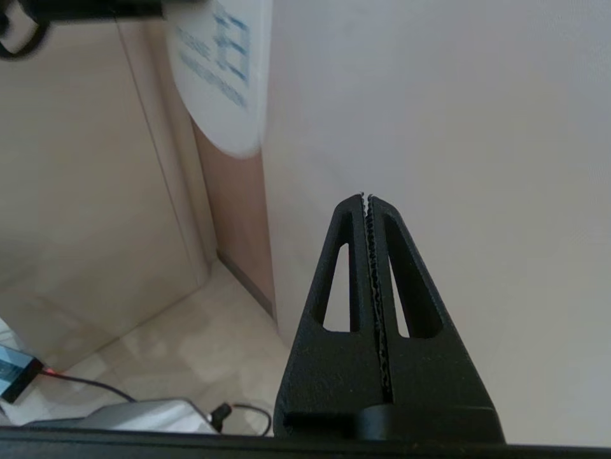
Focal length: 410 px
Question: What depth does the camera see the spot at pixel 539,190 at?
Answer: 0.328m

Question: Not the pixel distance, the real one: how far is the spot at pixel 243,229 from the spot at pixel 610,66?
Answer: 0.826m

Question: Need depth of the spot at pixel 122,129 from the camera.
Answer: 0.803m

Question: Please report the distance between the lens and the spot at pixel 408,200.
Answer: 0.451m

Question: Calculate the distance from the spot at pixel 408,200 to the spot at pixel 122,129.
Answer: 0.605m

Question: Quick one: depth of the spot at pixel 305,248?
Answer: 0.702m

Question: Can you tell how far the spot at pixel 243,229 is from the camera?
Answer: 0.997m

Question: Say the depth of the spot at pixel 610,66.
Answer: 0.254m

